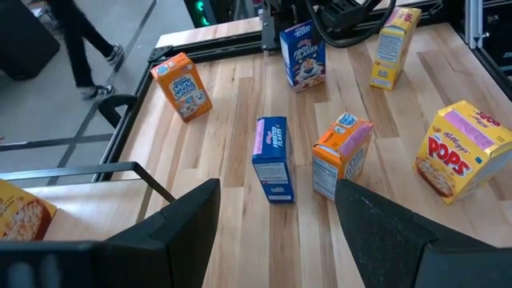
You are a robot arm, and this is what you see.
[request] Tell me whether the yellow cereal box seen at (x=465, y=152) or the blue cereal box seen at (x=273, y=156) is closer to the end effector's fingertips.
[reply] The blue cereal box
